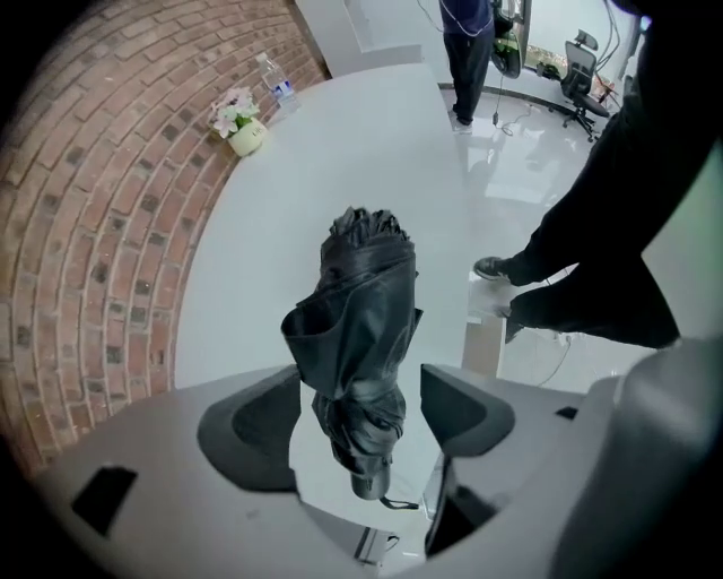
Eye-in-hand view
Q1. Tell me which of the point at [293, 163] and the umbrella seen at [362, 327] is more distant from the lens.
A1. point at [293, 163]

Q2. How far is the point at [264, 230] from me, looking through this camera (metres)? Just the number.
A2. 0.277

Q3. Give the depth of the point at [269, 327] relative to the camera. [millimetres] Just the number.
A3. 228

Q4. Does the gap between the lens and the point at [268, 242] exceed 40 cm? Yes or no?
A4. No.

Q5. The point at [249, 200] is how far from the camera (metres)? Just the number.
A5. 0.320

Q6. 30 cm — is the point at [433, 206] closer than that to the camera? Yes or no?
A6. Yes.

